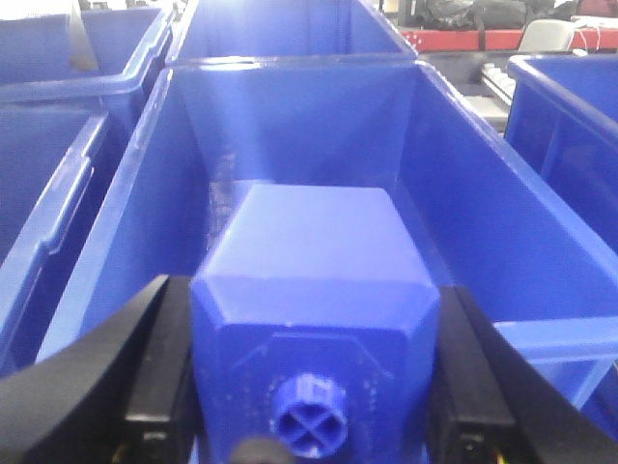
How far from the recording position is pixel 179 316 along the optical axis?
10.2 centimetres

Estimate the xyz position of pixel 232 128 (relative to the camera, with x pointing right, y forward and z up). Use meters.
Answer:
(-0.089, 0.655, 0.114)

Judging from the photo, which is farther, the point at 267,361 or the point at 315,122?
the point at 315,122

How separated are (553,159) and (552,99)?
0.226 ft

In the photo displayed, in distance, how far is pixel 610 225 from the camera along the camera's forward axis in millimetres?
476

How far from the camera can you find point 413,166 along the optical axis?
648 millimetres

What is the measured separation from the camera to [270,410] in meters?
0.079

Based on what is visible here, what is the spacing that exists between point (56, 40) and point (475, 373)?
867 millimetres

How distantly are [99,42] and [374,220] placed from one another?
0.816 m

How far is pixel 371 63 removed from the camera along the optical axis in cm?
62.9

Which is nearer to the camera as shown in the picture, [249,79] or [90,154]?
[90,154]

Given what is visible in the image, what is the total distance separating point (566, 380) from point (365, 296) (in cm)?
28.4

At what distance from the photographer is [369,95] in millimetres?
646

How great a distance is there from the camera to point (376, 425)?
8.0 cm

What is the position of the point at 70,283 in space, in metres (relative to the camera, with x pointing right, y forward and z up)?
(-0.137, 0.290, -0.044)

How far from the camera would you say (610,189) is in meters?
0.472

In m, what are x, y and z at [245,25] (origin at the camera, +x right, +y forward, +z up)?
(-0.107, 1.009, 0.391)

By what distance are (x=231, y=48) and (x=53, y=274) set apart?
790mm

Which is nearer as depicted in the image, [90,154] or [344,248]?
[344,248]

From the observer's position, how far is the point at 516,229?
1.331 ft

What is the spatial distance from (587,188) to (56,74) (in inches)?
31.21

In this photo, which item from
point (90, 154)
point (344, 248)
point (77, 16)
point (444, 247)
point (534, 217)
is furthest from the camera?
point (77, 16)

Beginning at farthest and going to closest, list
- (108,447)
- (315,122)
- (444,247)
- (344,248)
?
(315,122) → (444,247) → (344,248) → (108,447)
